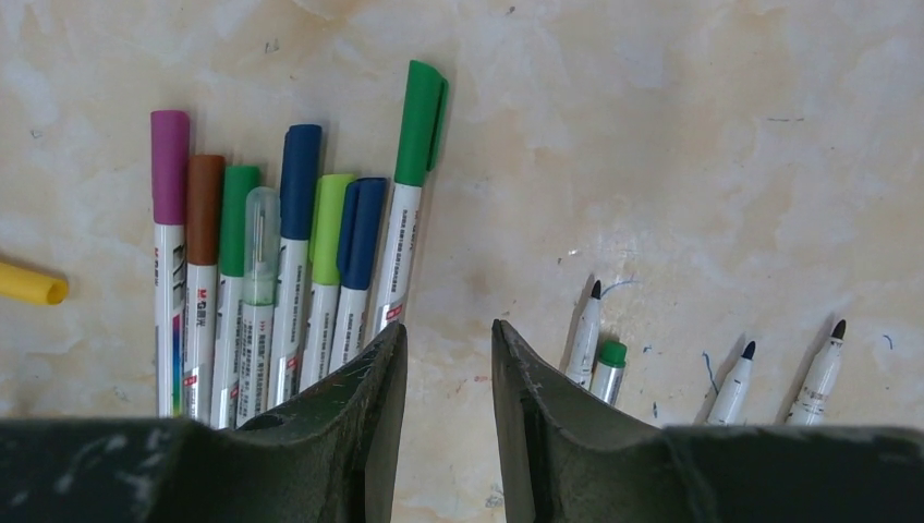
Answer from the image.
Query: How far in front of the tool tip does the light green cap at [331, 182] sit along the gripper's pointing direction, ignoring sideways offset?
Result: around 5.0 cm
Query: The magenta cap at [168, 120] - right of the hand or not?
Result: no
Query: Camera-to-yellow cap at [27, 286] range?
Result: around 18.3 cm
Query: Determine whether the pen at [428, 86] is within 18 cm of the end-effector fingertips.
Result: yes
